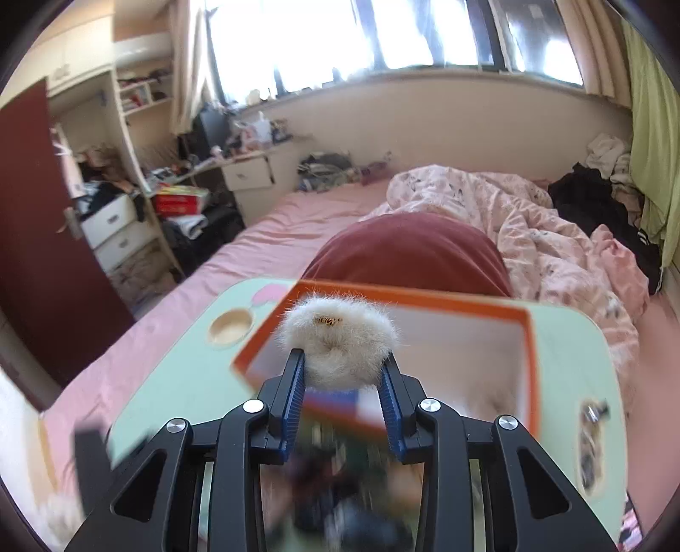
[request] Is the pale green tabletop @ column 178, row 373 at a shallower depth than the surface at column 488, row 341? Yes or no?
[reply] No.
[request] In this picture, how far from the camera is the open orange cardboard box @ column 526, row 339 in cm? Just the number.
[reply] 18.0
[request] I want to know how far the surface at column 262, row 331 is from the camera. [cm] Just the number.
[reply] 24.1
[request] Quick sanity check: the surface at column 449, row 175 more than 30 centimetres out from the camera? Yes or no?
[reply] Yes.
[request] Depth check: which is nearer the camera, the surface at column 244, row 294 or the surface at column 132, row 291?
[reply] surface at column 244, row 294
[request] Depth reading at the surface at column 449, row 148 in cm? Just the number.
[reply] 107.4
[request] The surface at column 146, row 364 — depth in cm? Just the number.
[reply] 55.6
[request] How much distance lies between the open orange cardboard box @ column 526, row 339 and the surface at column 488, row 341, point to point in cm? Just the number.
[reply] 5.1
